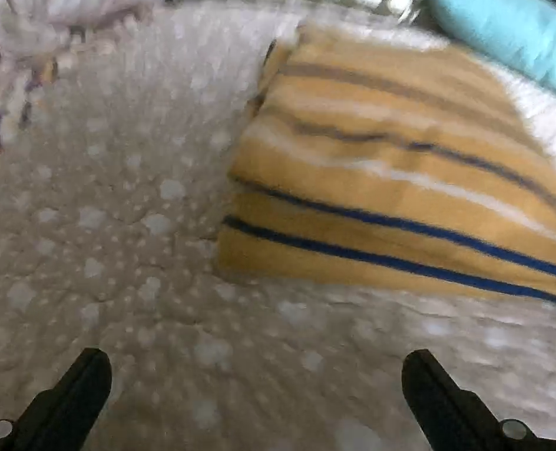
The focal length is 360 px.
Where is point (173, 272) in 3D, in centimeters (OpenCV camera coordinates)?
(-4.7, 2.1, 15.9)

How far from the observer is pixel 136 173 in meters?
0.204

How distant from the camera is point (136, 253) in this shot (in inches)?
6.42

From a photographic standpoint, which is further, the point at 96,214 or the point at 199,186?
the point at 199,186

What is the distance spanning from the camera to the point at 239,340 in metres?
0.138

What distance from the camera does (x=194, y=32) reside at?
40.7 cm

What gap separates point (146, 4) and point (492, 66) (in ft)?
1.940

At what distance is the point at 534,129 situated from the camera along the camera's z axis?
32.1 centimetres

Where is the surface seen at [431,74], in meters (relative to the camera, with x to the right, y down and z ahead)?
(0.098, -0.097, 0.202)

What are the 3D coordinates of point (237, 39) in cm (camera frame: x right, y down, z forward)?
(-4.5, -22.4, 39.2)

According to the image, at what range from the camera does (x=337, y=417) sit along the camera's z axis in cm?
11.8

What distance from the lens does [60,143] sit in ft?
0.725

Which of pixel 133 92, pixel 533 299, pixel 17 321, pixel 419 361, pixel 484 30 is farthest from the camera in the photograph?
pixel 484 30

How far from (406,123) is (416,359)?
11.2 cm

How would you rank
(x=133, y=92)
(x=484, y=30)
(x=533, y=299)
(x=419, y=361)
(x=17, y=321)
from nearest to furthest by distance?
(x=419, y=361) → (x=17, y=321) → (x=533, y=299) → (x=133, y=92) → (x=484, y=30)

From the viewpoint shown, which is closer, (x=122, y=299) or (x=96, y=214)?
(x=122, y=299)

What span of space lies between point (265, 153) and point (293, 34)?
1.180 ft

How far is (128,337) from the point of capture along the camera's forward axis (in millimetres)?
132

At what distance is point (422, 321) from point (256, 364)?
77 millimetres

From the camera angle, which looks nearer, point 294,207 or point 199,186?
point 294,207

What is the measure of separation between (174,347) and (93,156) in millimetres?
147

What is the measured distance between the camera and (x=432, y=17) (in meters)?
0.498

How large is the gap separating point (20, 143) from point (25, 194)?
70 mm
